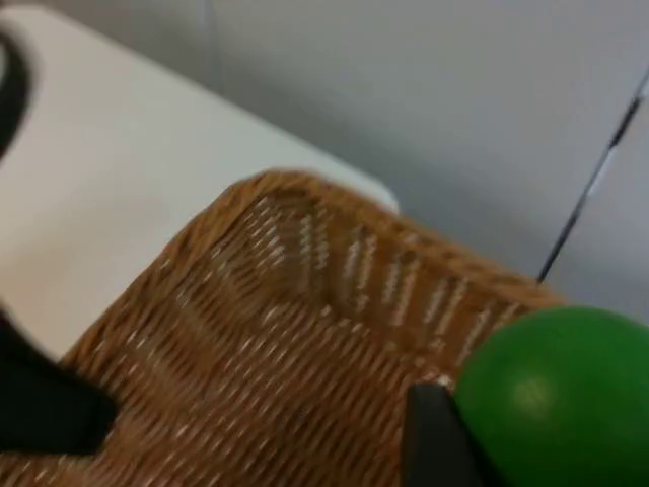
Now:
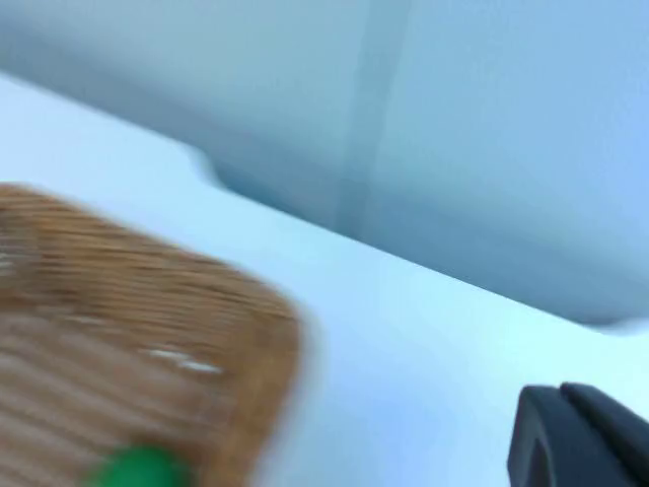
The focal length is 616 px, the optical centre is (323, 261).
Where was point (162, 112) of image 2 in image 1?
[362, 148]
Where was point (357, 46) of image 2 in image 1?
[622, 109]
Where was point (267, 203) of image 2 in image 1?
hidden
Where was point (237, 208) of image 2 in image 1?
hidden
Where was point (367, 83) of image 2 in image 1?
[619, 149]
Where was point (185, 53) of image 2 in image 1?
[413, 93]
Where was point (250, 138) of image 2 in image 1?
[452, 187]
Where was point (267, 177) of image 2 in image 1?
[455, 229]
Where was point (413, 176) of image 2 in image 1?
[636, 254]
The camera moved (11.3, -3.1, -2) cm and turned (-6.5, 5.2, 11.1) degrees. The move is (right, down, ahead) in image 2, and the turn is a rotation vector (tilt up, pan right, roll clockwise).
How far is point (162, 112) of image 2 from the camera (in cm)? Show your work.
Same point in image 1: (362, 148)
Lens distortion: small
Without the rotation = (362, 148) rotated by (6.5, -5.2, -11.1) degrees = (277, 74)
Shift in x = 277 - 162 = 115 px
Pixels from centre = 277 - 323 = -46 px
Depth = (focal length * move right - pixels from centre * move ahead) / shift = (616 * 11.3 - (-46) * (-2)) / 115 = (6960.8 - 92) / 115 = 6868.8 / 115 = 59.7 cm
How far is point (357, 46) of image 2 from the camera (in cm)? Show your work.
Same point in image 1: (622, 109)
Lens distortion: small
Without the rotation = (622, 109) rotated by (6.5, -5.2, -11.1) degrees = (525, -10)
Shift in x = 525 - 357 = 168 px
Pixels from centre = 525 - 323 = 202 px
Depth = (focal length * move right - pixels from centre * move ahead) / shift = (616 * 11.3 - 202 * (-2)) / 168 = (6960.8 - (-404)) / 168 = 7364.8 / 168 = 43.8 cm
